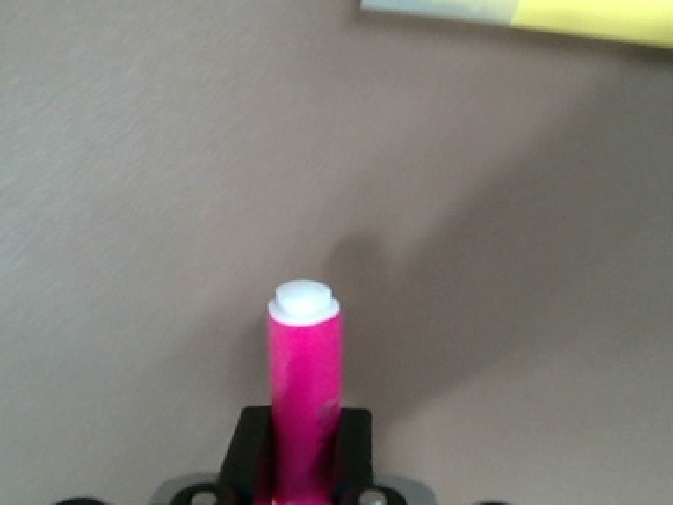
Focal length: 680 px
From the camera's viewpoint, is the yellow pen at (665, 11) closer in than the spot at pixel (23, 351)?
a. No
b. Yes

b. Yes

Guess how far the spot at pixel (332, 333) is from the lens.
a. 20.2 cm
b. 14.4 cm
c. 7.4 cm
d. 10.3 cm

b. 14.4 cm

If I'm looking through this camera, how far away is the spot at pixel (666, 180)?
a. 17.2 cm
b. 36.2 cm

a. 17.2 cm

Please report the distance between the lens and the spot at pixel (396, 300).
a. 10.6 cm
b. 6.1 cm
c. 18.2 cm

c. 18.2 cm

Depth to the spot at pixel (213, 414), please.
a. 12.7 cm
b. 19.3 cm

b. 19.3 cm

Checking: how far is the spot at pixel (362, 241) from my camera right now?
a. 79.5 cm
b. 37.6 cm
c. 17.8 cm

c. 17.8 cm

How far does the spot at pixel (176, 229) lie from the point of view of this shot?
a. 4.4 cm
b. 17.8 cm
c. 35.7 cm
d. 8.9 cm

b. 17.8 cm

